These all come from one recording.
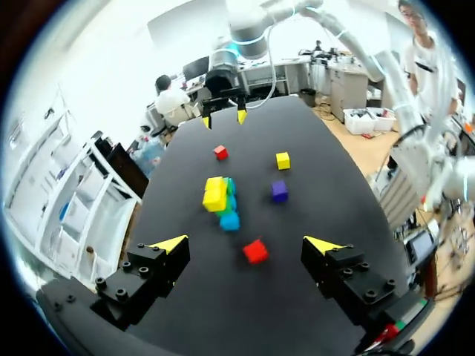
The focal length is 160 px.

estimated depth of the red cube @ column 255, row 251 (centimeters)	25
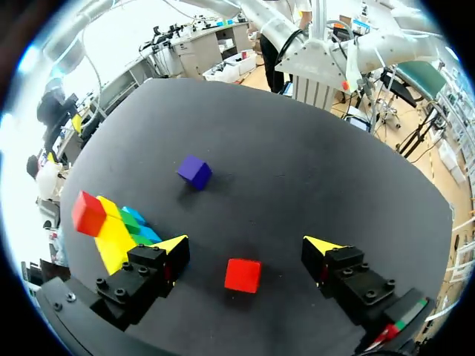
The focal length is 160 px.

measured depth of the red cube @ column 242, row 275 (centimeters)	13
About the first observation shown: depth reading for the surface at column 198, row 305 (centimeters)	22
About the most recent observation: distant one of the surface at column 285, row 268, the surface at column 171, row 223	surface at column 171, row 223
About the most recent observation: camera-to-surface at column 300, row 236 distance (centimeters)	16
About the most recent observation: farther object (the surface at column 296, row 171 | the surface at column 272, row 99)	surface at column 272, row 99
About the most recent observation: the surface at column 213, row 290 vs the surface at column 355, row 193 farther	surface at column 355, row 193
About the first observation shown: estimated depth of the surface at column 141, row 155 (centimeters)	178
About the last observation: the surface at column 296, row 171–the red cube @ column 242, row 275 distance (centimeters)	14
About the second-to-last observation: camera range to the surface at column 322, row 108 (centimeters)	210
